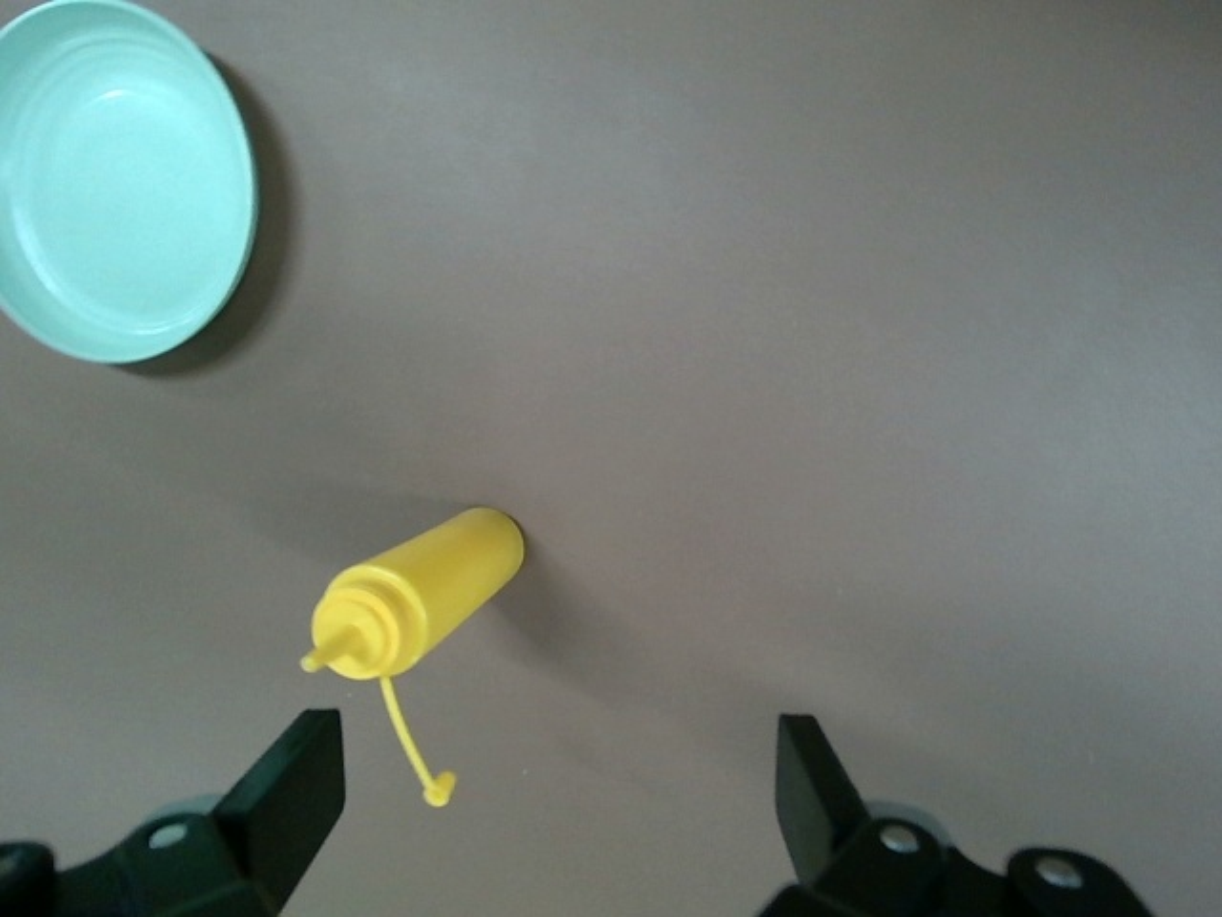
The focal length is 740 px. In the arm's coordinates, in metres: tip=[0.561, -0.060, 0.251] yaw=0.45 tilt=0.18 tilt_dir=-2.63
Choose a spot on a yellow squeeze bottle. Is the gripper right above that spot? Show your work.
Yellow squeeze bottle: at (424, 591)
Spot straight below the gripper: (673, 511)
Error right in the picture ≈ -0.092 m
Error up in the picture ≈ -0.011 m
Picture right, in the arm's axes = (cos(yaw), sin(yaw)) = (cos(0.45), sin(0.45)) = (0.900, 0.435)
Picture up, in the arm's axes = (-sin(yaw), cos(yaw)) = (-0.435, 0.900)
Move = error right × picture right + error up × picture up = -0.092 × (0.900, 0.435) + (-0.011) × (-0.435, 0.900) = (-0.078, -0.050) m
Goal = tip + move = (0.561, -0.060) + (-0.078, -0.050) = (0.483, -0.110) m
Length of the move = √((-0.078)² + (-0.050)²) = 0.093 m
Lined up (within 0.02 m)? 0.093 ≥ 0.02, so no
